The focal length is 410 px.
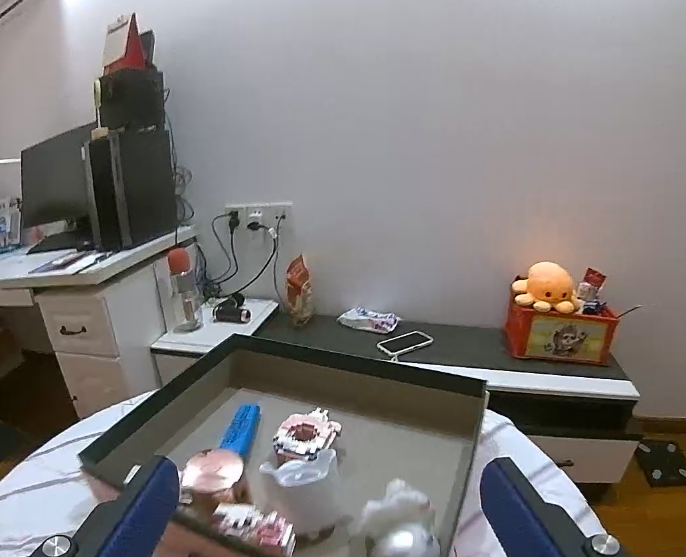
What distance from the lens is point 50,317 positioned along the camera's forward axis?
100.0 cm

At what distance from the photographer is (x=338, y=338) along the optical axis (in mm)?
1248

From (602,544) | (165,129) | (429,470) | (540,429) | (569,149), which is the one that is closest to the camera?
(602,544)

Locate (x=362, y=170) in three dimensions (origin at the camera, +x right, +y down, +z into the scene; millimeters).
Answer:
(64, -345, 1270)

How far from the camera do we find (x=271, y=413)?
1.286ft

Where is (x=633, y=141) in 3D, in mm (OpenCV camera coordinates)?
(939, -495, 1042)

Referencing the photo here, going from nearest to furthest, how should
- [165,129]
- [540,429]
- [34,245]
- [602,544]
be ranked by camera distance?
1. [602,544]
2. [540,429]
3. [165,129]
4. [34,245]

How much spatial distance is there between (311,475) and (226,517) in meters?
0.07

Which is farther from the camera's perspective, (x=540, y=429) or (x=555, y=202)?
(x=555, y=202)

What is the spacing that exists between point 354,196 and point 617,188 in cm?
87.3

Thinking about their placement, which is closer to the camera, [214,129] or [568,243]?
[568,243]

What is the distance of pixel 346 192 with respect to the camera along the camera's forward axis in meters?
1.30

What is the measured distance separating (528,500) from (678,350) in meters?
1.69

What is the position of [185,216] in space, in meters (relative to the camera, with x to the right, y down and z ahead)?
(-0.570, -0.245, 1.424)

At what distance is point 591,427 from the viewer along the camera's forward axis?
0.96 meters

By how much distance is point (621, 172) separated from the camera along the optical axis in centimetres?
108.4

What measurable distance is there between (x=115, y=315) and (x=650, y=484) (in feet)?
5.94

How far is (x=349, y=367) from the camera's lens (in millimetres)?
400

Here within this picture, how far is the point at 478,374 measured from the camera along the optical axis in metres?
1.04

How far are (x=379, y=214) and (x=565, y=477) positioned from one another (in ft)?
3.55

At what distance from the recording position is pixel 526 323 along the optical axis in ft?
3.57

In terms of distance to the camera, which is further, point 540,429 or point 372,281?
point 372,281

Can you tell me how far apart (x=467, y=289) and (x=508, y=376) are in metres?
0.36
